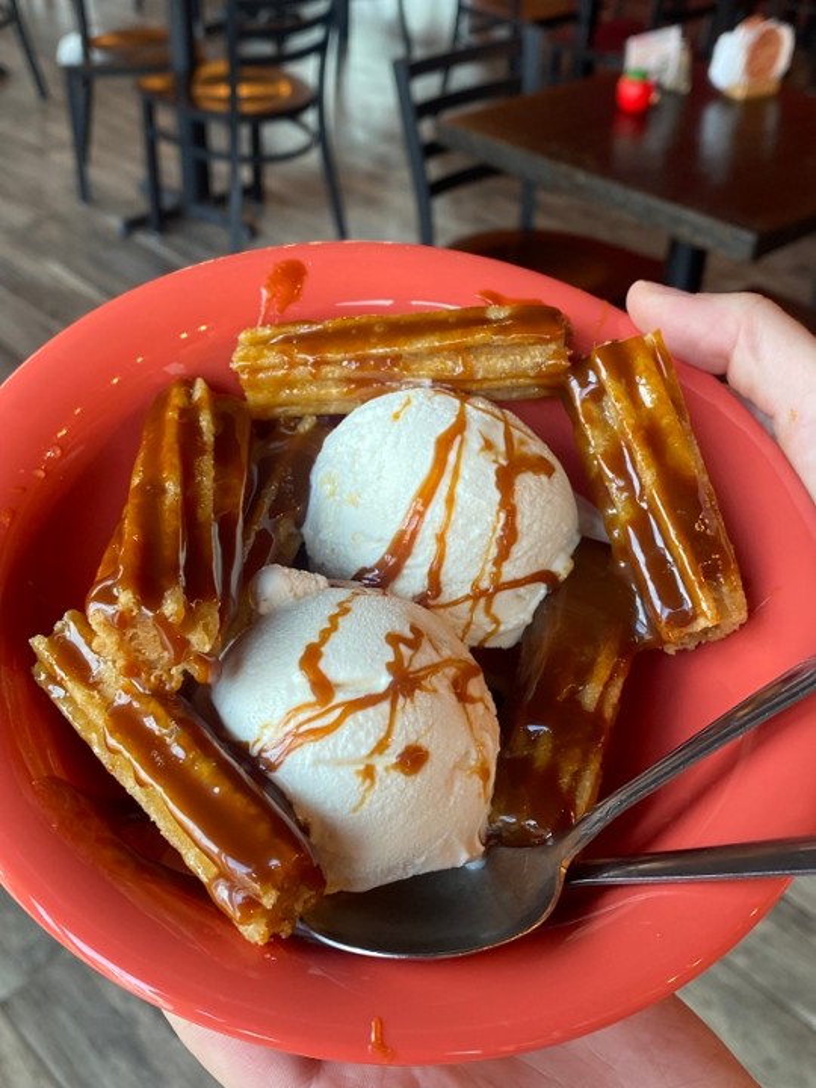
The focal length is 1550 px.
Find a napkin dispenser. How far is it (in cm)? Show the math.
Position in the image: (751, 58)
Endpoints: (717, 88), (791, 26)
Apparent span = sqrt((791 - 717)^2 + (88 - 26)^2) = 97 px
Real span ≈ 16.0 cm
Depth = focal length * real span / apparent span = 1550 * 16.0 / 97 = 255.7 cm
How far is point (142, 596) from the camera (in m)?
1.044
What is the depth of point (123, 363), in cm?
123.9
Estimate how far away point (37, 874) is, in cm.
99.8
